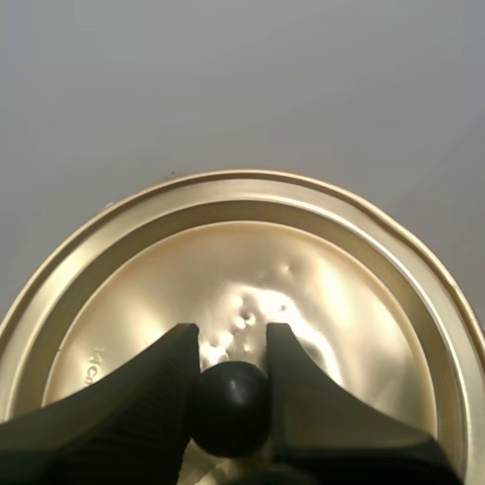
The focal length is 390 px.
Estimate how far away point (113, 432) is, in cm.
6.8
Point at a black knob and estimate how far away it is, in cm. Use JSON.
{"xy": [229, 409], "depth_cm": 10.7}
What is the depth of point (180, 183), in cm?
15.2
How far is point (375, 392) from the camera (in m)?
0.136
